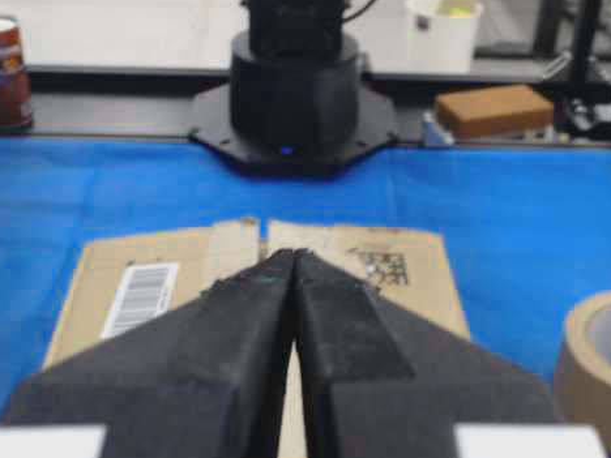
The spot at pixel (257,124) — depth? 81.2 cm
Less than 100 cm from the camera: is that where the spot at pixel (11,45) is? Yes
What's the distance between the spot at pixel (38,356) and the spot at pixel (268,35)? 39.3 cm
